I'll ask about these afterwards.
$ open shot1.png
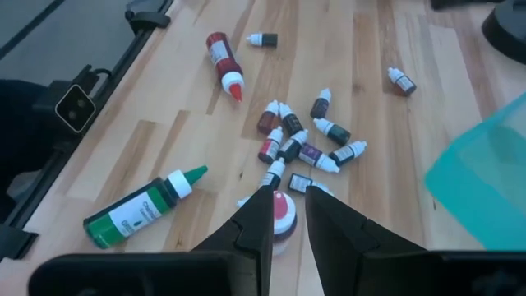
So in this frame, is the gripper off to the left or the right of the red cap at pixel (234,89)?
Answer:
Right
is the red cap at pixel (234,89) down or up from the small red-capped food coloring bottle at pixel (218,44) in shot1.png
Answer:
Down
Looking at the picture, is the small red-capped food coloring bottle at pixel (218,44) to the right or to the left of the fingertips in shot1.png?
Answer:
Left
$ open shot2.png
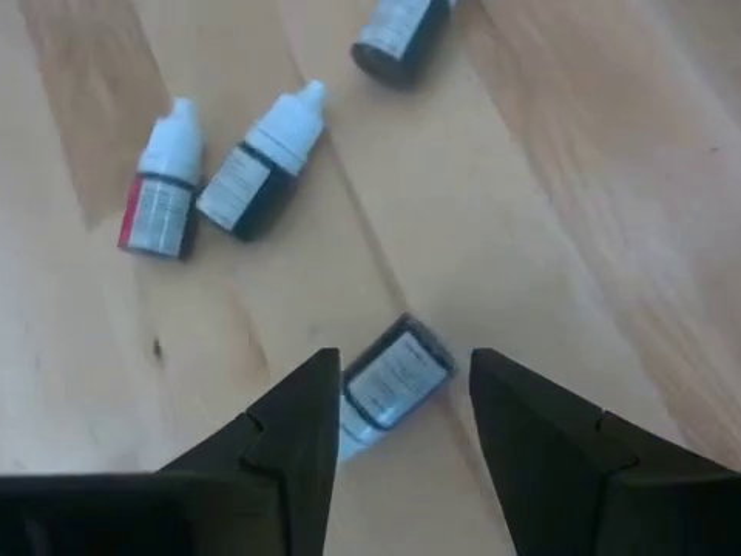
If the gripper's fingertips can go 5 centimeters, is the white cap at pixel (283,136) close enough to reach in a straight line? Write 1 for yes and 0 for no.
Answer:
0
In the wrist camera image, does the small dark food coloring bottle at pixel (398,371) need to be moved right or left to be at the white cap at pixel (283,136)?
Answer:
Left
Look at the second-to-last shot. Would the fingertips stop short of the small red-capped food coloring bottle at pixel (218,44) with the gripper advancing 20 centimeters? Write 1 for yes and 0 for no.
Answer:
1
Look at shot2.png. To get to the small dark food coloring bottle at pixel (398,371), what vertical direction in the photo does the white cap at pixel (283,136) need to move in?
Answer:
Down
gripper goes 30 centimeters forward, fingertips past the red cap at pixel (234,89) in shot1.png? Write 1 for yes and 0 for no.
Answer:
1
